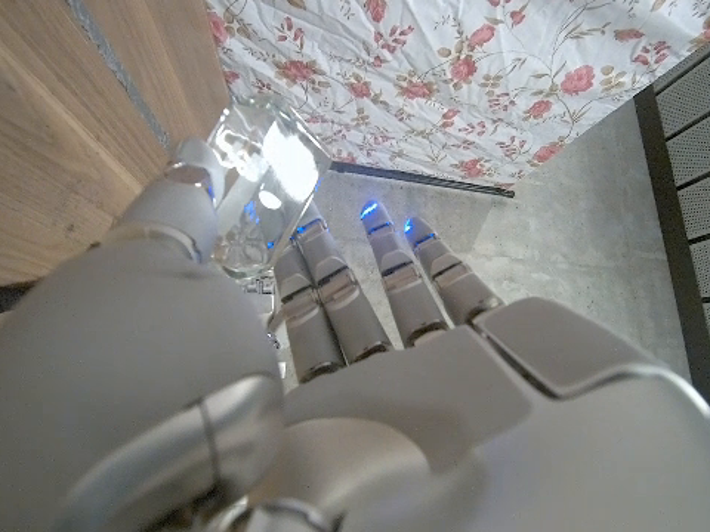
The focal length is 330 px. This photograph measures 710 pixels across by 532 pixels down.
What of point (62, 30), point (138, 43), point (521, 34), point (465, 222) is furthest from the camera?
point (465, 222)

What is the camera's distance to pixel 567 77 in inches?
24.58

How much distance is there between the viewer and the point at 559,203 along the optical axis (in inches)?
47.11

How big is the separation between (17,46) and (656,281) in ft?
5.45

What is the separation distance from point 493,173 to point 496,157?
96 millimetres

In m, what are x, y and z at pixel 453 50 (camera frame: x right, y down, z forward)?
(0.175, -0.348, 0.585)

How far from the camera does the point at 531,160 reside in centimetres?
90.4

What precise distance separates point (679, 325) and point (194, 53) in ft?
5.39

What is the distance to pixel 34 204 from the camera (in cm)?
23.5

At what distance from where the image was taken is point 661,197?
1.27 metres

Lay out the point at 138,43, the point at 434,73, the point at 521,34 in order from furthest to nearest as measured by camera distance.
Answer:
the point at 434,73
the point at 521,34
the point at 138,43

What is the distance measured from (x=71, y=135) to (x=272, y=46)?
43.8 centimetres

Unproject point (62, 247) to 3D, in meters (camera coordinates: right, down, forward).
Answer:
(-0.224, -0.013, 0.264)

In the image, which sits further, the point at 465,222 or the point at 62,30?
the point at 465,222

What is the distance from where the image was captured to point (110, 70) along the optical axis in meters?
0.31

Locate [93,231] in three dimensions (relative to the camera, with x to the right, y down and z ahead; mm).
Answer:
(-228, -27, 300)

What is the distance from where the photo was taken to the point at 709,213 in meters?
1.11

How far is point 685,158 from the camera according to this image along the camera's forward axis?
1.20m

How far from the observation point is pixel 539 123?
29.66 inches

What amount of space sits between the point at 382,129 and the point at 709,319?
1.27 metres

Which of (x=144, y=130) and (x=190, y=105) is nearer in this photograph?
(x=144, y=130)

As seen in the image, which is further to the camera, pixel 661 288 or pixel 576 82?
pixel 661 288

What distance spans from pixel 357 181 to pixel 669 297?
1221 millimetres
